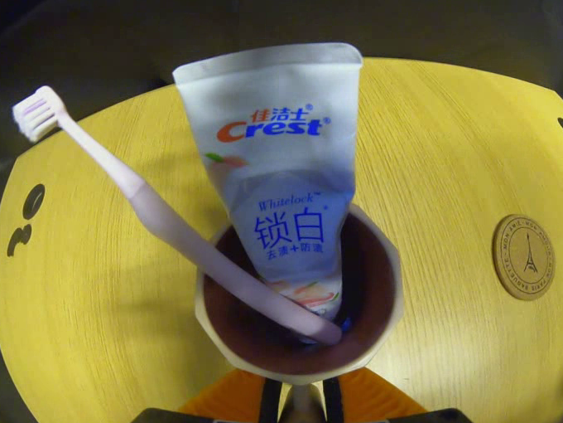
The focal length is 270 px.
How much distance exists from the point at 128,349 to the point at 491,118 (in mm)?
479

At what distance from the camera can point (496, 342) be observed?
0.461 feet

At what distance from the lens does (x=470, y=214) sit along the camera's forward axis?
0.190 m

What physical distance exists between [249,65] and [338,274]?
3.47 inches

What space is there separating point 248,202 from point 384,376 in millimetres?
172

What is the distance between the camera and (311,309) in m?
0.112

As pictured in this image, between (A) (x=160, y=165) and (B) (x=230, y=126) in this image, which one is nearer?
(B) (x=230, y=126)

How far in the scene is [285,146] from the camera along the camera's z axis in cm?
6.8

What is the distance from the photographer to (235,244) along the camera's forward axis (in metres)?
0.095

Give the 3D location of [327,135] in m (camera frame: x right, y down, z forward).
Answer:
(0.011, -0.022, 0.066)

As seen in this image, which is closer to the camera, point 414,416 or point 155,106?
point 414,416

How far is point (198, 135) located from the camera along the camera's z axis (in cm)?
6.7

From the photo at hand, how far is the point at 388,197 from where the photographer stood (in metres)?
0.202

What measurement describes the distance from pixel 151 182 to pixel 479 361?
13.34 inches

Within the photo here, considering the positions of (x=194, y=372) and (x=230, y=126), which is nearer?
(x=230, y=126)

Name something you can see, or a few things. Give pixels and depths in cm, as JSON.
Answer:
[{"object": "toothpaste", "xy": [281, 173], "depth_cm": 7.3}, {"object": "coaster", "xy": [524, 257], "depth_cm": 16.5}, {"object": "cup", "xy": [297, 364], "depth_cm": 8.7}, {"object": "toothbrush", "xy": [165, 223], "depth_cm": 7.5}, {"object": "desktop", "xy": [108, 314], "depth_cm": 17.7}]

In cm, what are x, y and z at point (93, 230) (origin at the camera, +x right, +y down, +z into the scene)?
(-18.5, 1.5, 21.2)

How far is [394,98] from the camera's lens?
0.253 m
